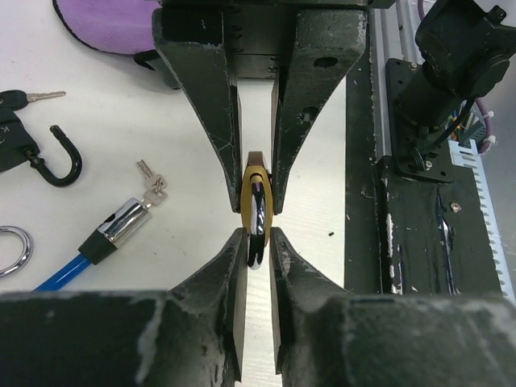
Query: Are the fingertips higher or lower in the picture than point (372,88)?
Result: lower
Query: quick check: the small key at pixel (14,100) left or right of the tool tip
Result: left
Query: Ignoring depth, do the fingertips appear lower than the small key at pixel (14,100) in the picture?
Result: yes
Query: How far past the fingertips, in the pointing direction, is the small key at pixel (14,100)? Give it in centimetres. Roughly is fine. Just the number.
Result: 20
